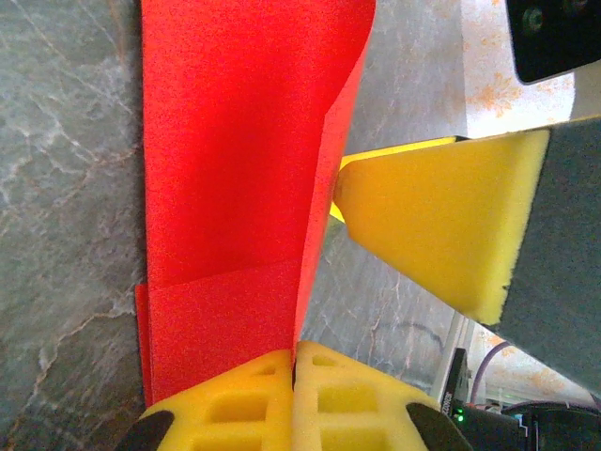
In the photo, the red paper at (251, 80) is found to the left of the gripper.
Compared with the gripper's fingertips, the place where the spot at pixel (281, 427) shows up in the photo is lower.
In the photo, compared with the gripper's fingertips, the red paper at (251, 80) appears higher.
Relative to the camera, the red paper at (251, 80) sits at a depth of 4 inches.
